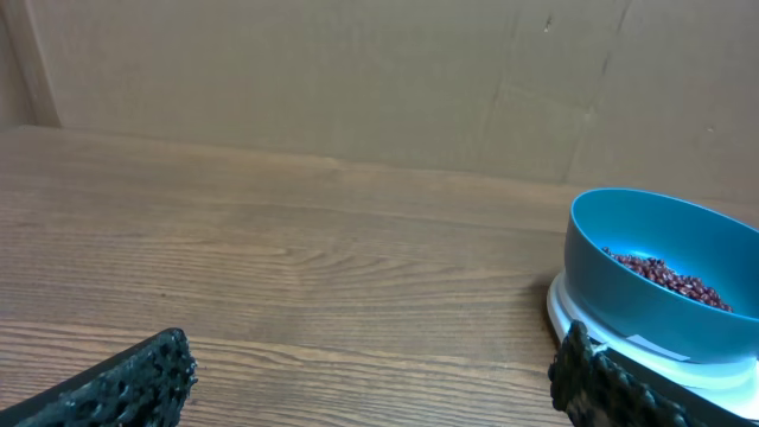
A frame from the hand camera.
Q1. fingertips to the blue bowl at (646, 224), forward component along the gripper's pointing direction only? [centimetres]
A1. 25.2 cm in the pointing direction.

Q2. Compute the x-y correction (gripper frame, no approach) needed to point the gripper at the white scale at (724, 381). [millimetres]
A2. Move 239 mm right and 149 mm down.

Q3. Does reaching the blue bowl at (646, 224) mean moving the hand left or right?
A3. Looks like right.

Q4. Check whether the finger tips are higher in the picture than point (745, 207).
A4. No.

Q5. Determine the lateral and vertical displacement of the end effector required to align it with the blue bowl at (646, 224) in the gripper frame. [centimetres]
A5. Go 25.3 cm right and 9.7 cm down.

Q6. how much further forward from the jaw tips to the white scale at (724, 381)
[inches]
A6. 4.6 in in the pointing direction.

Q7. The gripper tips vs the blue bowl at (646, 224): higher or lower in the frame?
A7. In the frame, the gripper tips appear lower than the blue bowl at (646, 224).

